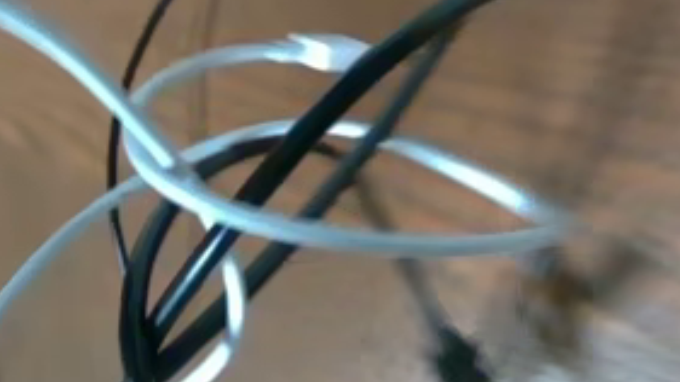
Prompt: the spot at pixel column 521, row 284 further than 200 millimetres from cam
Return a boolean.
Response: True

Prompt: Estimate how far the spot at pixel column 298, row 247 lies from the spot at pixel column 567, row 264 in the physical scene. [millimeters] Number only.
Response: 113

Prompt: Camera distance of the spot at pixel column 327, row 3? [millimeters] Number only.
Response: 337

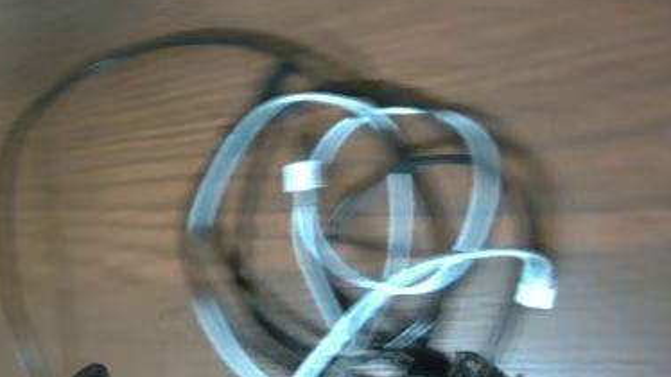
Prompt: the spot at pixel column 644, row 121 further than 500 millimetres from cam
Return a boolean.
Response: False

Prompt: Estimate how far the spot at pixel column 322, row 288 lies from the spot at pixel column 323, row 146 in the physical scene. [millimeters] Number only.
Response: 73

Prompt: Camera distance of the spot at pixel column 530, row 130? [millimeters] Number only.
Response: 267

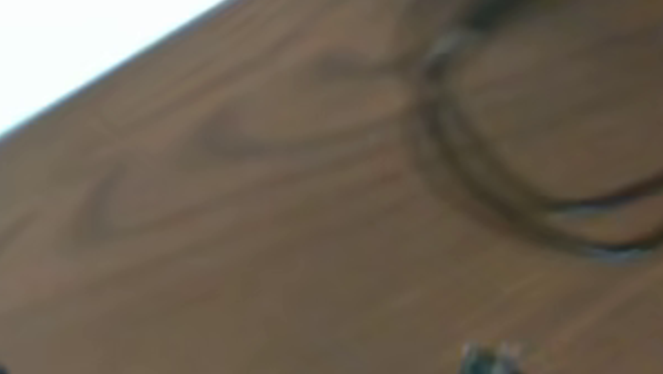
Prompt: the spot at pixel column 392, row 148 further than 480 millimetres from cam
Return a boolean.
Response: False

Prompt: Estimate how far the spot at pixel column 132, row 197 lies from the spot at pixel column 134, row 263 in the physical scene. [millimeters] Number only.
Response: 40

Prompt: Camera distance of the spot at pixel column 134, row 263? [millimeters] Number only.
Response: 400

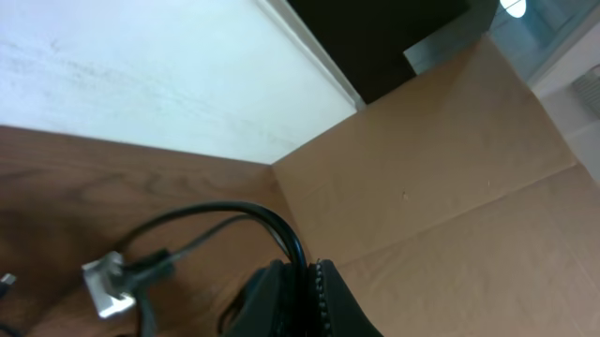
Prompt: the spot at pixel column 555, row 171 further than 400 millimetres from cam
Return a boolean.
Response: True

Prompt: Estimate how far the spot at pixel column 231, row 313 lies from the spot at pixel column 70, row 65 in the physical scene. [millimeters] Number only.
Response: 487

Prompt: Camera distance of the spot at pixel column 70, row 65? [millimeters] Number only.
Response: 365

